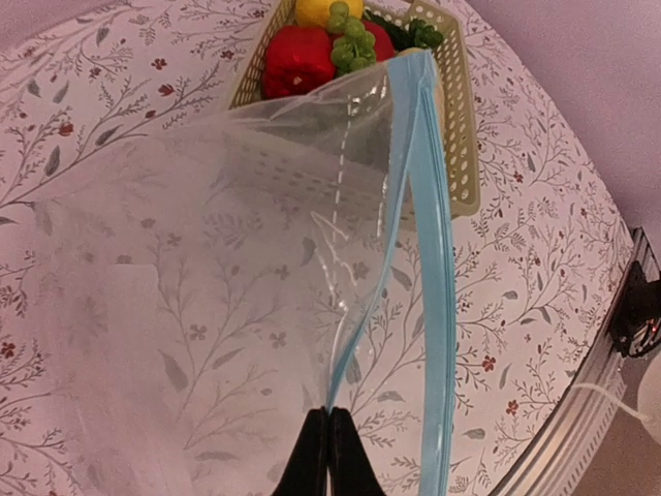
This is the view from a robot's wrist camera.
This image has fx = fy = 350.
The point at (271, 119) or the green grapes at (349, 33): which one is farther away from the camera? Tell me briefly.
Probably the point at (271, 119).
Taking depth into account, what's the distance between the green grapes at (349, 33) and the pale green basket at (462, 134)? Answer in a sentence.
They're about 13.9 centimetres apart.
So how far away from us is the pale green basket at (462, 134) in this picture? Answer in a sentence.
That's 30.6 centimetres.
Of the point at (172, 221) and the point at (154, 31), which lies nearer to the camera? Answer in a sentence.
I'd say the point at (172, 221).
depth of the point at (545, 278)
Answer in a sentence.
It's about 38.4 centimetres away.
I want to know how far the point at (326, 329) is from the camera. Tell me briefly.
28.2 centimetres, roughly.
